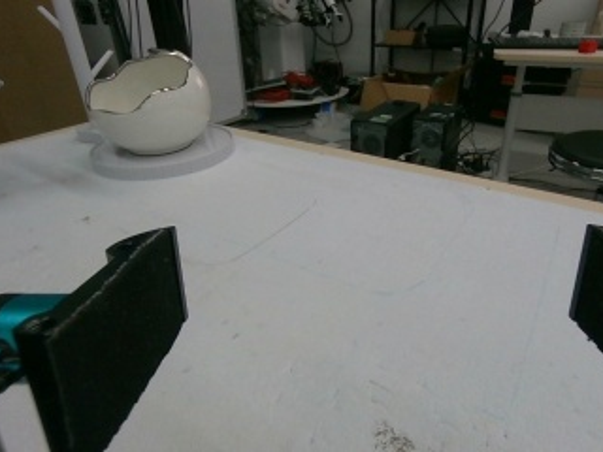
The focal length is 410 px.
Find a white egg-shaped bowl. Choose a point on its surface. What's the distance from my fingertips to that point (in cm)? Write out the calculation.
Where the fingertips would meet: pixel (365, 249), depth ≈ 11.2 cm
White egg-shaped bowl: pixel (147, 102), depth ≈ 41.3 cm
Ahead = object depth − fingertip depth = 41.3 − 11.2 = 30.1 cm
Right of the fingertips ≈ -19.6 cm
Down from the fingertips ≈ -13.1 cm
Distance = √(ahead² + right² + down²) = √(30.1² + (-19.6)² + (-13.1)²) = 38.2 cm
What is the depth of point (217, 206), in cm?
38.6
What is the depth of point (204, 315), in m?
0.256
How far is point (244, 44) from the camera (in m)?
2.839
